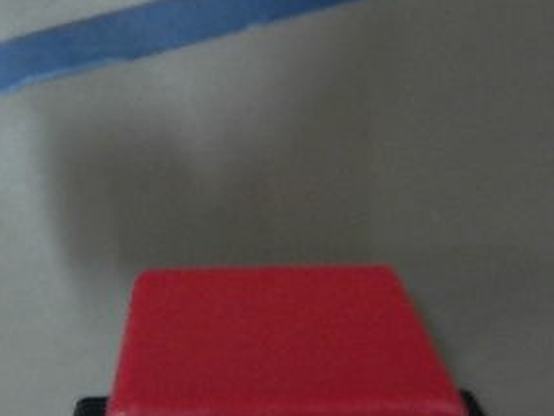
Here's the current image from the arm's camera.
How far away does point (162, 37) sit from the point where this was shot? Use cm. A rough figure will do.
Roughly 17 cm.
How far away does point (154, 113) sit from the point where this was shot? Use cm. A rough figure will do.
Roughly 18 cm.
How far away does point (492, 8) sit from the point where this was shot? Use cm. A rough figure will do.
Roughly 17 cm.
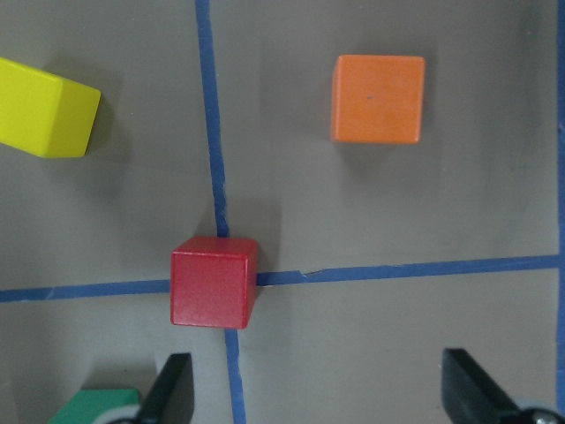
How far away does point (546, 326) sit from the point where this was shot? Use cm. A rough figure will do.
Roughly 30 cm.
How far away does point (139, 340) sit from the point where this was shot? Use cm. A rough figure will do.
Roughly 32 cm.
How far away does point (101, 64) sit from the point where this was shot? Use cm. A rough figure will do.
Roughly 29 cm.
